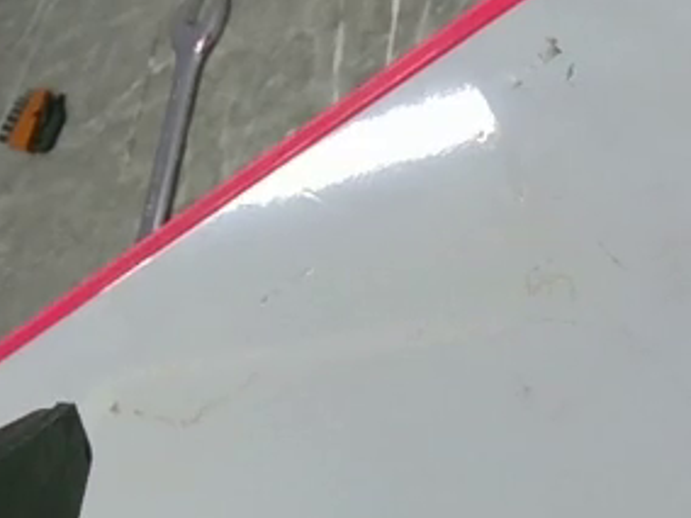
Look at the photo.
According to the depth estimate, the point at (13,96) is 0.86 metres from the camera.
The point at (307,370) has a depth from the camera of 0.30 metres.
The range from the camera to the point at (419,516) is 0.29 metres.
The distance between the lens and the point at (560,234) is 0.26 metres.
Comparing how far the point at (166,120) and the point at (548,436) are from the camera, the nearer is the point at (548,436).
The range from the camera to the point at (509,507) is 0.28 metres.
